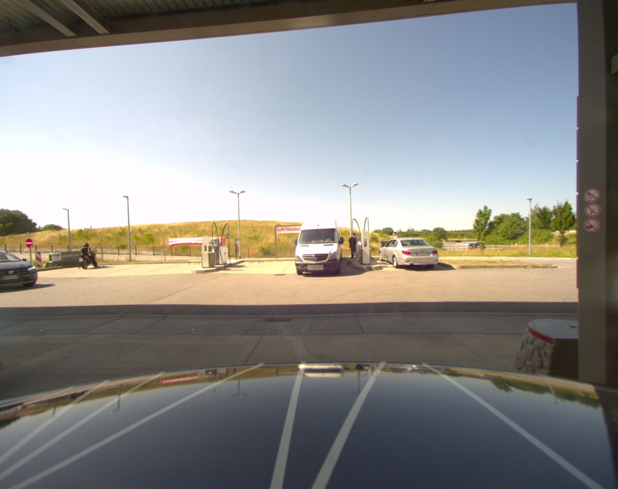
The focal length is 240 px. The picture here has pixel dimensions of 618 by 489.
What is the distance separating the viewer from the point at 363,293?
23.7ft

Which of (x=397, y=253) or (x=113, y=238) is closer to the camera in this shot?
(x=397, y=253)

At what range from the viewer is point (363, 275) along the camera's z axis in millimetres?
10597

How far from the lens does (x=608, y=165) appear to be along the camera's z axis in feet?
5.30

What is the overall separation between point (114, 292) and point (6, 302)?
107 inches

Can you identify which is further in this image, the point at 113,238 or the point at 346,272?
the point at 113,238

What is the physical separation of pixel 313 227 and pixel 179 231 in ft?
144

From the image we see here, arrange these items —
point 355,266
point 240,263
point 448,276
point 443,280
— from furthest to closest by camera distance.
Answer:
point 240,263 → point 355,266 → point 448,276 → point 443,280

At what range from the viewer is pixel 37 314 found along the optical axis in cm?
590

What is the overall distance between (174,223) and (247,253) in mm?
25521

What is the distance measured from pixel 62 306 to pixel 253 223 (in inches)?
1887

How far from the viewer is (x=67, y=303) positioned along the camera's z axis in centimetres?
697

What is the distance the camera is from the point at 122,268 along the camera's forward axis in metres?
15.8

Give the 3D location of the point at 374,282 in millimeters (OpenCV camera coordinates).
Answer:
(2469, 1406, 8880)

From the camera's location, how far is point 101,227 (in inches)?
2053

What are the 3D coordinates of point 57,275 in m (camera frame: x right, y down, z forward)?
(-14.22, 1.76, 13.04)

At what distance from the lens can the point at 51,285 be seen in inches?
412

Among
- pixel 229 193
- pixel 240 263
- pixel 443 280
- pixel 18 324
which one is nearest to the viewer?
pixel 18 324

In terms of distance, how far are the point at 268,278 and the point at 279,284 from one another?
186 cm

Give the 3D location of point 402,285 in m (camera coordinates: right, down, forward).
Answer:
(3.25, 1.40, 8.20)

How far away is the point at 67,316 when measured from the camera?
564 cm

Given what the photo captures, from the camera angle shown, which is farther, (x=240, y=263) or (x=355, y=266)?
(x=240, y=263)

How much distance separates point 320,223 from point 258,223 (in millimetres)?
50641
